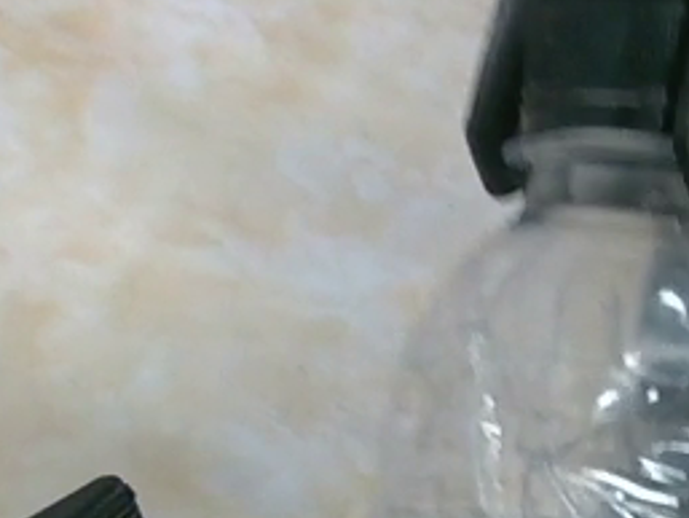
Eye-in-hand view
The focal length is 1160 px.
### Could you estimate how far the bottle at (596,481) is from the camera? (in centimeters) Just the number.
11.8

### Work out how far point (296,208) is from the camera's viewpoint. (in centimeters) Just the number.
37.3

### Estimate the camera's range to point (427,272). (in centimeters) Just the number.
36.9

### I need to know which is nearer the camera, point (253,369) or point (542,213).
point (542,213)

